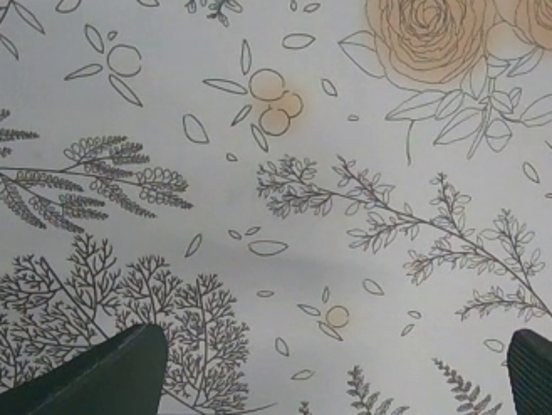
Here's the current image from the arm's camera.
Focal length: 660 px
[request] How far does pixel (458,345) lie from the point of view of this shot?
A) 44.6 cm
B) 21.2 cm
[reply] B)
[request] Where along the depth axis is pixel (443,99), counting from the camera?
A) 19.3 cm
B) 9.2 cm
[reply] A)
[request] How far is pixel (229,242) from me, looking through this camera?
A) 8.7 cm
B) 18.8 cm
[reply] B)
[request] I'd like the distance from the camera to pixel (348,147).
A) 34.1 cm
B) 18.9 cm
C) 10.5 cm
[reply] B)
[request] Find out if pixel (217,165) is farther than 8 cm from the camera
A) Yes
B) No
[reply] A)
[request] How far is pixel (465,296) from where the picture was taken?
A) 9.5 cm
B) 20.9 cm
C) 45.6 cm
[reply] B)
[request] If you measured straight from pixel (465,296) to pixel (217,165) with a ruler, what would you get?
A) 4.5 cm
B) 9.1 cm
[reply] B)
